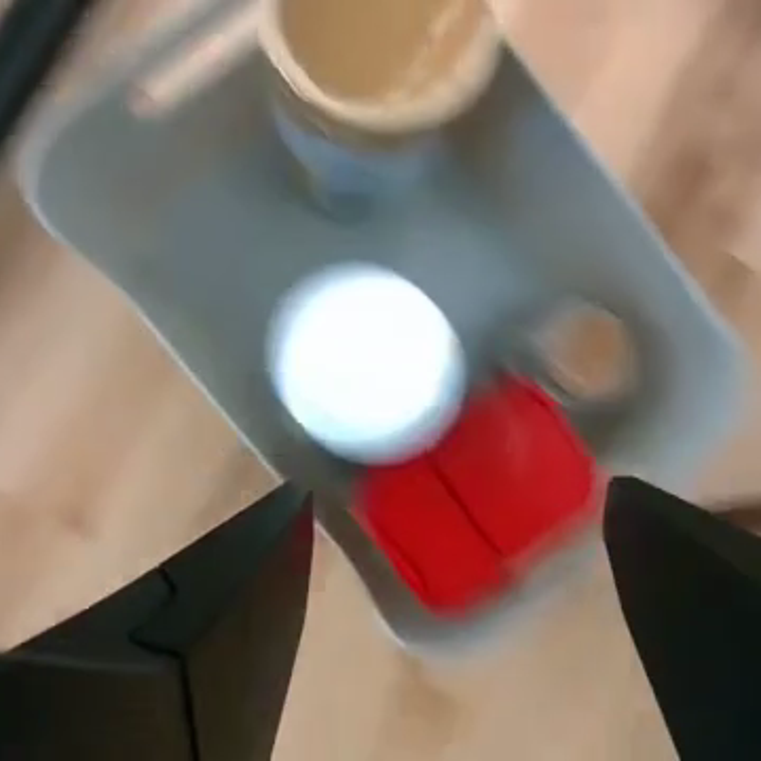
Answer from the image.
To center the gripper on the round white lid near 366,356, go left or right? left
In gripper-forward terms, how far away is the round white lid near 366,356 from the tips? 0.063 metres
